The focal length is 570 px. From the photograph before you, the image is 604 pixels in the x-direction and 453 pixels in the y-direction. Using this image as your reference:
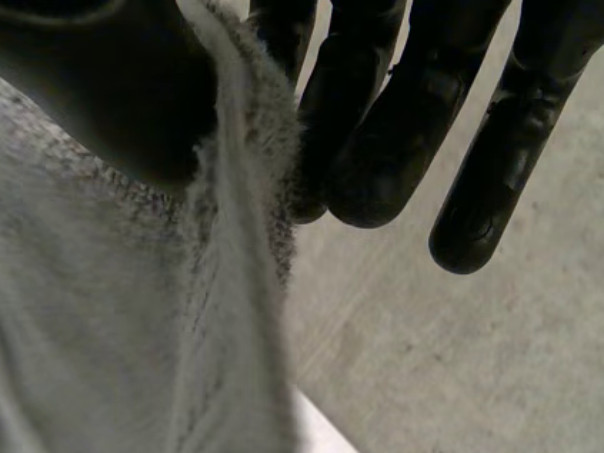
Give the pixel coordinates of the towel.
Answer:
[127, 355]

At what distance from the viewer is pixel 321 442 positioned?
2.273 ft

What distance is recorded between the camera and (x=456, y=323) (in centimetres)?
68.0

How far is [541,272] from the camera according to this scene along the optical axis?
63.7cm

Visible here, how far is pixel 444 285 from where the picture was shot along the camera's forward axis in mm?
694

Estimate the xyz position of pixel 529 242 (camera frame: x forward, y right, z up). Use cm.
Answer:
(64.9, 26.0, -1.8)

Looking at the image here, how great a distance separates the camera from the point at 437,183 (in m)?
0.714

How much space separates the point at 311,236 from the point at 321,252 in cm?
2.8

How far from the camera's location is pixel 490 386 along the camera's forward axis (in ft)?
2.132

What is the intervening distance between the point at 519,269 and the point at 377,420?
0.261 metres

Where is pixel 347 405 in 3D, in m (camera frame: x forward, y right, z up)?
(0.741, 0.061, -0.239)

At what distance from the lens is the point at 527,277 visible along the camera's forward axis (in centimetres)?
64.5

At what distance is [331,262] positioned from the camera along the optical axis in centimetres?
78.0

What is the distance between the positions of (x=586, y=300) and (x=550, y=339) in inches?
2.23

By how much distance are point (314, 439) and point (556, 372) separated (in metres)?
0.294
